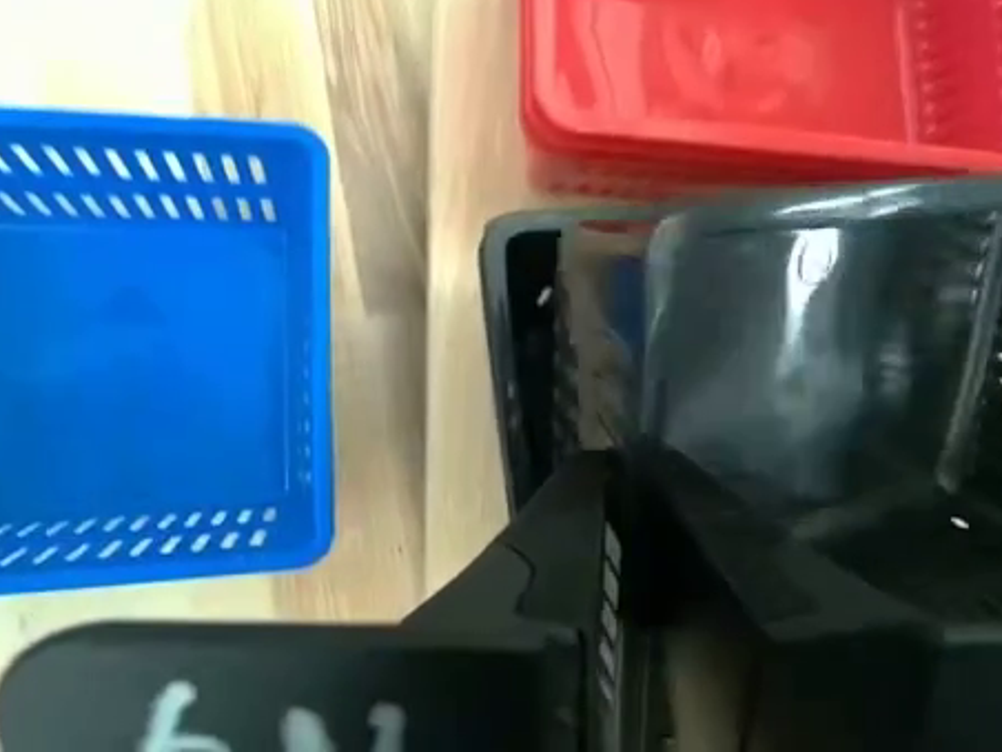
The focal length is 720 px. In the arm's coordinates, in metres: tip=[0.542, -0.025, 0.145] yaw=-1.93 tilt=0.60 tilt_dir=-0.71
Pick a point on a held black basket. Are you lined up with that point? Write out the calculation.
Held black basket: pixel (898, 376)
Where the gripper would land if it went straight down: (482, 489)
Gap right in the image ≈ 0.099 m
Gap up in the image ≈ 0.030 m
Image right, in the arm's axes = (cos(yaw), sin(yaw)) = (cos(-1.93), sin(-1.93)) = (-0.352, -0.936)
Image up, in the arm's axes = (-sin(yaw), cos(yaw)) = (0.936, -0.352)
Move = gap right × image right + gap up × image up = 0.099 × (-0.352, -0.936) + 0.030 × (0.936, -0.352) = (-0.007, -0.103) m
New position = tip + move = (0.542, -0.025) + (-0.007, -0.103) = (0.535, -0.128) m
Distance to move = √((-0.007)² + (-0.103)²) = 0.103 m
Lined up (within 0.02 m)? 0.103 ≥ 0.02, so no
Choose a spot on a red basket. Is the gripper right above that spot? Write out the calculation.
Red basket: pixel (821, 54)
Where the gripper would land if it went straight down: (482, 489)
Gap right in the image ≈ 0.099 m
Gap up in the image ≈ 0.141 m
Image right, in the arm's axes = (cos(yaw), sin(yaw)) = (cos(-1.93), sin(-1.93)) = (-0.352, -0.936)
Image up, in the arm's axes = (-sin(yaw), cos(yaw)) = (0.936, -0.352)
Move = gap right × image right + gap up × image up = 0.099 × (-0.352, -0.936) + 0.141 × (0.936, -0.352) = (0.097, -0.142) m
New position = tip + move = (0.542, -0.025) + (0.097, -0.142) = (0.639, -0.167) m
Distance to move = √(0.097² + (-0.142)²) = 0.172 m
Lined up (within 0.02 m)? 0.172 ≥ 0.02, so no
